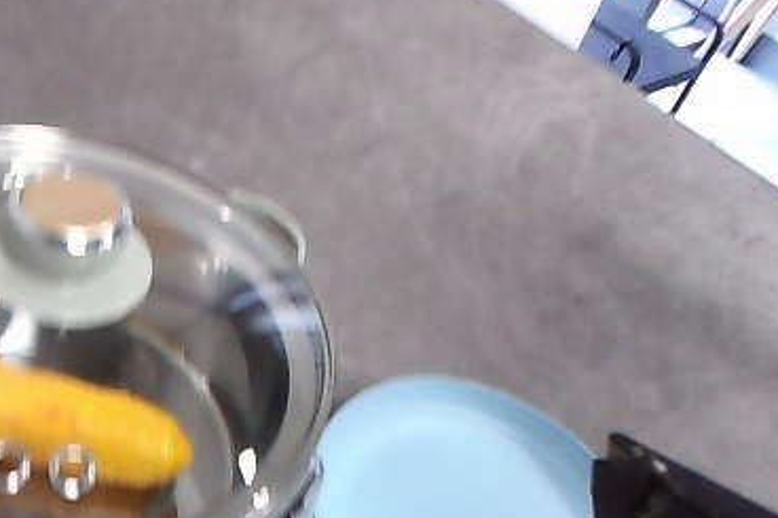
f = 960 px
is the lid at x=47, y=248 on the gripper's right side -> no
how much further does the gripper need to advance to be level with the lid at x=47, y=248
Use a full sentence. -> In the gripper's forward direction, the gap from the tips to the lid at x=47, y=248 measures 22.4 centimetres.
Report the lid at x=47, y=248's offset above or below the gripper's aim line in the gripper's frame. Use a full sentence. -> The up/down offset of the lid at x=47, y=248 from the tool axis, in gripper coordinates, is 4.4 centimetres down.
